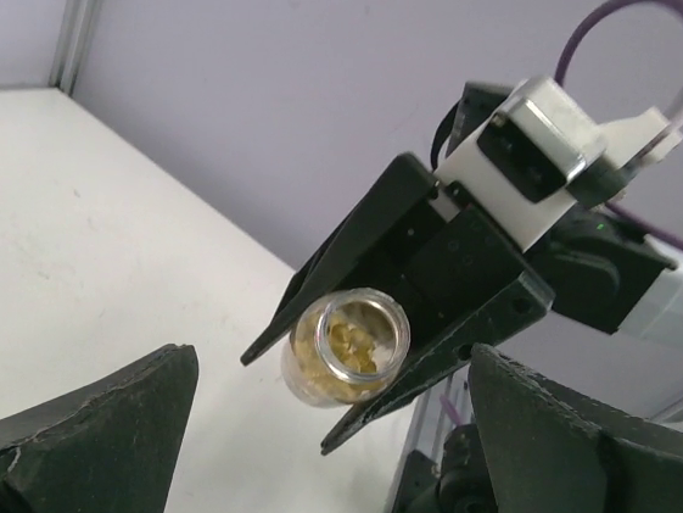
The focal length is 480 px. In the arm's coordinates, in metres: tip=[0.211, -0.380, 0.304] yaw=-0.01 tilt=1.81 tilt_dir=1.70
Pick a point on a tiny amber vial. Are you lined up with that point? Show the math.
Tiny amber vial: pixel (346, 350)
Where the gripper would land if it went straight down: below the image
Error right in the image ≈ 0.019 m
Error up in the image ≈ 0.033 m
Image right, in the arm's axes = (cos(yaw), sin(yaw)) = (cos(-0.01), sin(-0.01)) = (1.000, -0.010)
Image up, in the arm's axes = (-sin(yaw), cos(yaw)) = (0.010, 1.000)
Move = error right × image right + error up × image up = 0.019 × (1.000, -0.010) + 0.033 × (0.010, 1.000) = (0.019, 0.033) m
New position = tip + move = (0.211, -0.380) + (0.019, 0.033) = (0.230, -0.347) m
Length of the move = √(0.019² + 0.033²) = 0.038 m
Lined up (within 0.02 m)? 0.038 ≥ 0.02, so no
